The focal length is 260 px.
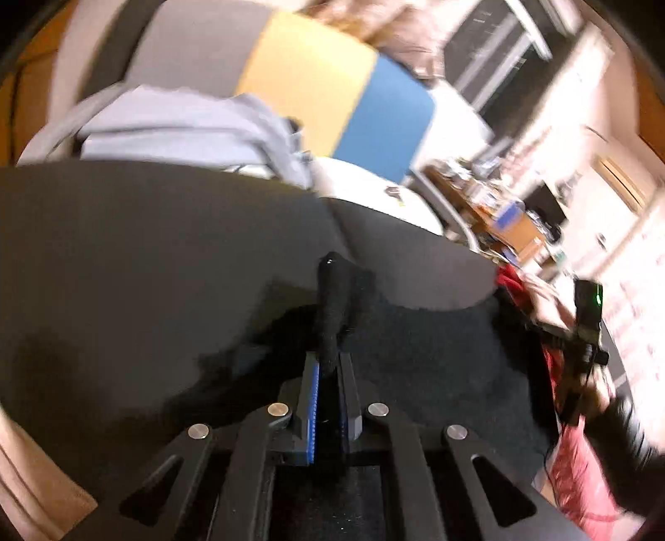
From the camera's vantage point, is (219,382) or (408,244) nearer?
(219,382)

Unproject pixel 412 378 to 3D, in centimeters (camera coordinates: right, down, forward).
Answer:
(6.1, 8.1, 17.7)

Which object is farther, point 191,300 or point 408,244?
point 408,244

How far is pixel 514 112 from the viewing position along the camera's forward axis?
3.836 ft

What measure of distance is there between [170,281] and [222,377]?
84mm

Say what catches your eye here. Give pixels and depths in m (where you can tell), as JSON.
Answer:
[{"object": "beige cloth", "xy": [36, 479]}, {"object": "black knit garment", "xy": [424, 354], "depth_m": 0.211}, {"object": "dark table", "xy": [145, 241], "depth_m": 0.177}]

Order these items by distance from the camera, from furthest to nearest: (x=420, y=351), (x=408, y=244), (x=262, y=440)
(x=408, y=244) → (x=420, y=351) → (x=262, y=440)

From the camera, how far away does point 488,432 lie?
0.179 meters

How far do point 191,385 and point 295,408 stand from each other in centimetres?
9.2

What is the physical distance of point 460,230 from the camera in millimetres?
829

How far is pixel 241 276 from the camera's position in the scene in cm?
20.3

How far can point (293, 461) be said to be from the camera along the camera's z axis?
6.0cm

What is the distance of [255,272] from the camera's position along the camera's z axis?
0.213 metres

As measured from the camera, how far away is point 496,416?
0.647 ft

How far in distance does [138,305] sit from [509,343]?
17.00 inches

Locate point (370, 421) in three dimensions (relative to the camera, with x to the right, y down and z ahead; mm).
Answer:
(12, 47, 71)

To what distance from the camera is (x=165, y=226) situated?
0.199 meters

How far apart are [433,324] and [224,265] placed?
213 mm
